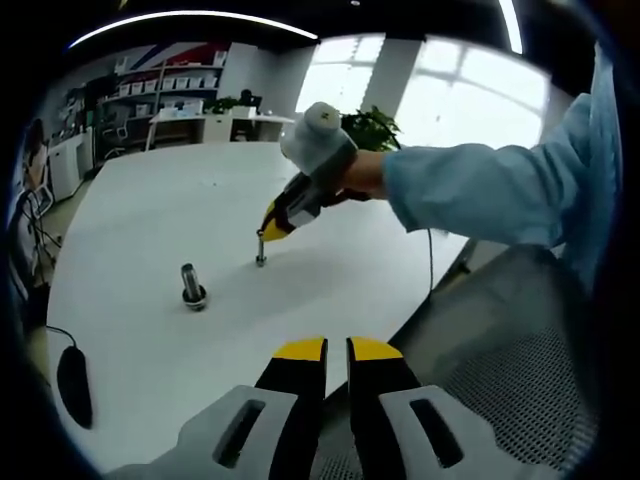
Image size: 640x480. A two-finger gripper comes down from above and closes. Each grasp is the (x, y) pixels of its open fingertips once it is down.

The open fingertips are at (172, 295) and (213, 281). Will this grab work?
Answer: Yes

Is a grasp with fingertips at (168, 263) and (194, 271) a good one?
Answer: No

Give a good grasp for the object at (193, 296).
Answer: [[177, 280], [206, 289]]

